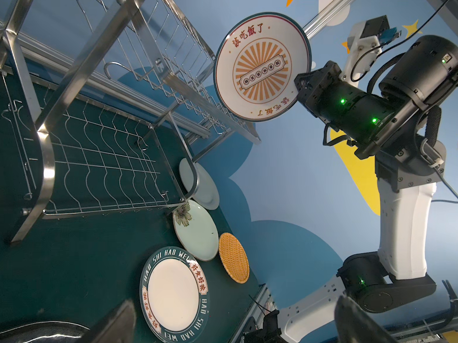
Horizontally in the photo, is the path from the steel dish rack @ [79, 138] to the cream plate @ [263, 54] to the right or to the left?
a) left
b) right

b) right

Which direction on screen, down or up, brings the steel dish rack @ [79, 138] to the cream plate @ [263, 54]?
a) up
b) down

a) up

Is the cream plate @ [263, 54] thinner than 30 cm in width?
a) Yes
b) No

a) Yes

